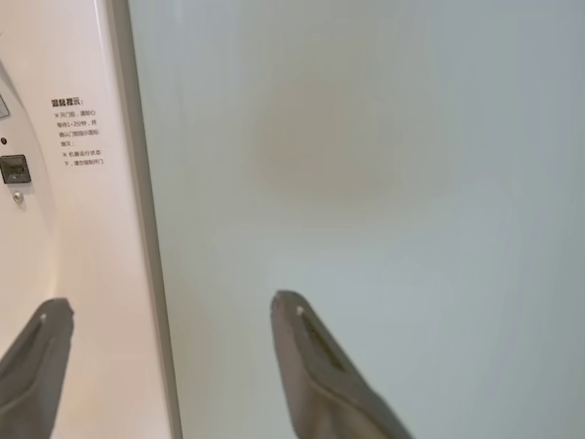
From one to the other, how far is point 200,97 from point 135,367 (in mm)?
245

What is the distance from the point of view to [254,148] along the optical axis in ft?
1.069

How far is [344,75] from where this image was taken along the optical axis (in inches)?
12.21

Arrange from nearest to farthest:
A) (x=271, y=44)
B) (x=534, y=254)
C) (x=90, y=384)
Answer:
(x=271, y=44) < (x=534, y=254) < (x=90, y=384)

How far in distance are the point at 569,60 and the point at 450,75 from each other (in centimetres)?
6.3

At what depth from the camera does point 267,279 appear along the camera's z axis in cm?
37.0

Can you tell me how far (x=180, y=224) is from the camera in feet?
1.142

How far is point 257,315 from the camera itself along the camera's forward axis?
15.11 inches

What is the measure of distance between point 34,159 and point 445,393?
37.8cm

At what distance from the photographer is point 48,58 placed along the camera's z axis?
0.958 feet

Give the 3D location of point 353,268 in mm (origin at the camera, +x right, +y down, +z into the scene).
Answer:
(43, 37, 369)

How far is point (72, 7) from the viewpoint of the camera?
0.281 metres

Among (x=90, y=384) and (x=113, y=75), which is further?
(x=90, y=384)

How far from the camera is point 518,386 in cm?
42.1

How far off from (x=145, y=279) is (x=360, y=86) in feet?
0.675

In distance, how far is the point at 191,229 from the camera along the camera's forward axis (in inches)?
13.78

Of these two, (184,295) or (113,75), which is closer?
(113,75)

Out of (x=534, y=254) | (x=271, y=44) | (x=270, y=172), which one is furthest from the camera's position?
(x=534, y=254)

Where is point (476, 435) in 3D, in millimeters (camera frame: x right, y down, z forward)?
(154, 186, 445)

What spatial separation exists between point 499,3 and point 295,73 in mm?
112

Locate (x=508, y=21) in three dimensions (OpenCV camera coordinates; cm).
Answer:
(11.6, -10.8, 30.2)

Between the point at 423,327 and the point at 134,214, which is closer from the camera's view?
the point at 134,214

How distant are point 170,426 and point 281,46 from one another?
350 mm
